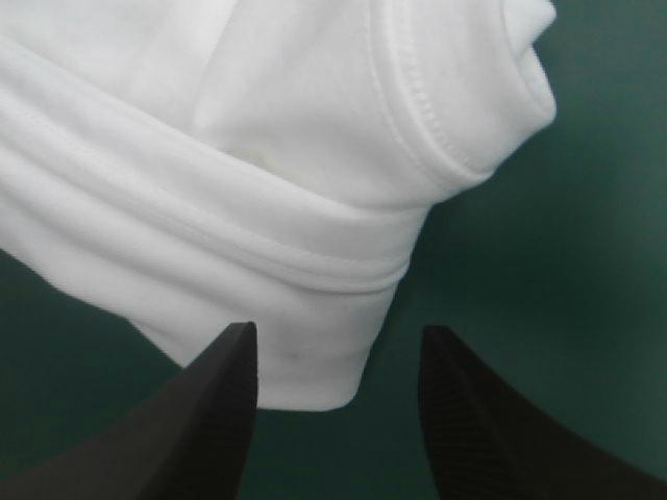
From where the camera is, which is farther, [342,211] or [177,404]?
[342,211]

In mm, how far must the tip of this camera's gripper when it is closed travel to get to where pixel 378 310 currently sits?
44

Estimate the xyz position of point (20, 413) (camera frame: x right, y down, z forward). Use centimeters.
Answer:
(-15.3, 9.2, 25.5)

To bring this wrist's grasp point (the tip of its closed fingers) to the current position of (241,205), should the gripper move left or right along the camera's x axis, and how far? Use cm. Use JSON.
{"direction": "left", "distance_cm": 2.7}

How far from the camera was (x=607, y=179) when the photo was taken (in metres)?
0.14

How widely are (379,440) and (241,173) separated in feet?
0.36

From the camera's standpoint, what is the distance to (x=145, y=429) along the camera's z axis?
75 mm

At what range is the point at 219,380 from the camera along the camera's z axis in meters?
0.09

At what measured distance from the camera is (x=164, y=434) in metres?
0.07

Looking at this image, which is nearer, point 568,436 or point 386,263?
point 568,436

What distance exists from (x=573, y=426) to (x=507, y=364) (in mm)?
26

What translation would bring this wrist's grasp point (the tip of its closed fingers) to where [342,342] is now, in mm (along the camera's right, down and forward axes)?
(2, 6, 46)

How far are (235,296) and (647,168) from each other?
4.81 inches

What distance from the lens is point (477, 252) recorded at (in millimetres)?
161

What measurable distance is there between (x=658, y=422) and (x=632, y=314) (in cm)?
3.2

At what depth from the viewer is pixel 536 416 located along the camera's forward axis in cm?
8.2

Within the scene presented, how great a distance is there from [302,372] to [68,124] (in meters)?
0.11

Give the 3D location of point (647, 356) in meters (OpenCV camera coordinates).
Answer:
(0.088, 0.037, 0.146)

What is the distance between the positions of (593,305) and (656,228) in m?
0.03

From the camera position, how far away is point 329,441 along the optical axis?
19.3 centimetres

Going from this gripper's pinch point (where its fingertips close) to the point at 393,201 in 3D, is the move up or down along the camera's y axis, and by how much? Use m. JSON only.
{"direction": "up", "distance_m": 0.038}

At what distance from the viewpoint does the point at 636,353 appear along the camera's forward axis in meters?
0.15

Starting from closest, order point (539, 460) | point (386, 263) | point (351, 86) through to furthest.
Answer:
1. point (539, 460)
2. point (351, 86)
3. point (386, 263)

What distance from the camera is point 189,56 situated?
0.16 m

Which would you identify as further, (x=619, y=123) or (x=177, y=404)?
(x=619, y=123)

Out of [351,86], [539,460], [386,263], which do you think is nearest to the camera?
[539,460]

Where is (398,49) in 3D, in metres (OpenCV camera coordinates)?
(0.014, -0.037, 0.109)
